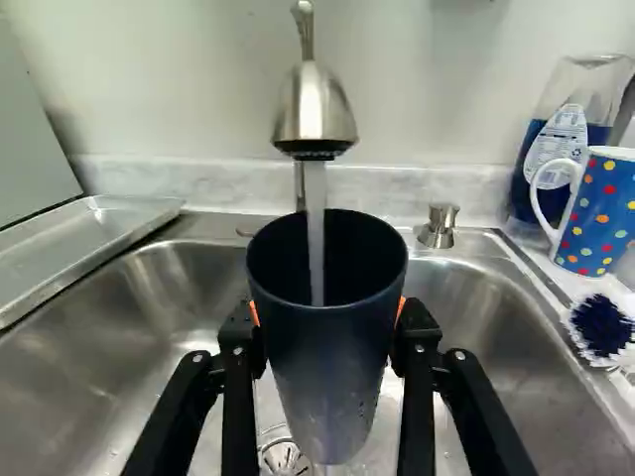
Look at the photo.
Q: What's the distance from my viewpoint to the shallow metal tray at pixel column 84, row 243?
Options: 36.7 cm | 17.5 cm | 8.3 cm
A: 36.7 cm
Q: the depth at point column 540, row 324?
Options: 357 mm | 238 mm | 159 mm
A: 238 mm
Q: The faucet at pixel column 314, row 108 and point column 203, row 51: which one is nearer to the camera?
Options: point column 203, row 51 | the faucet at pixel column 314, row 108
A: the faucet at pixel column 314, row 108
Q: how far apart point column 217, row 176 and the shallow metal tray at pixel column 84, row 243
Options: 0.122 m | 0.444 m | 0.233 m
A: 0.233 m
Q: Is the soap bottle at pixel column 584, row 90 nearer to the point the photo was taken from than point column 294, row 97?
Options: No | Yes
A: No
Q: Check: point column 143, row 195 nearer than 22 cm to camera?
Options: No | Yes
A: No
